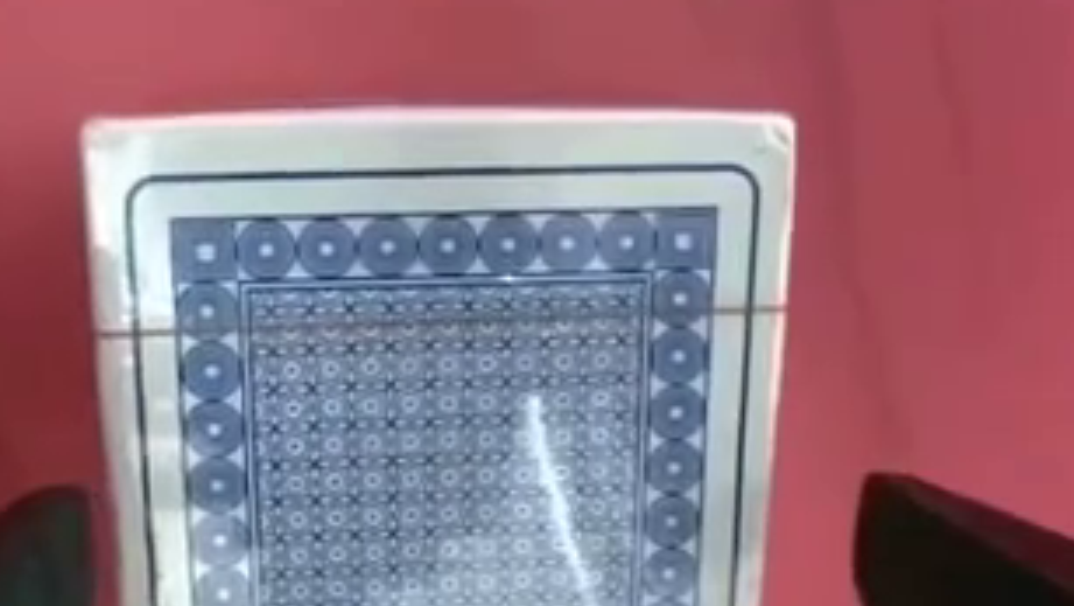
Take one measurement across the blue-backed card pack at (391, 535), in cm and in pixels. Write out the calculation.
Actual span ≈ 6.3 cm
Endpoints: (121, 549), (764, 518)
Apparent span = √((764 − 121)² + (549 − 518)²) = 644 px
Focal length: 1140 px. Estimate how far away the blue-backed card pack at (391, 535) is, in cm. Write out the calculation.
Depth = focal length × actual span / apparent span = 1140 × 6.3 / 644 = 11.2 cm
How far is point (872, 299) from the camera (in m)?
0.134
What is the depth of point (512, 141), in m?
0.104
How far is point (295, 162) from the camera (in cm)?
10.3
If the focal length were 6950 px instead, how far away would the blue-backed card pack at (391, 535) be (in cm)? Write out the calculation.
Depth = focal length × actual span / apparent span = 6950 × 6.3 / 644 = 68.0 cm
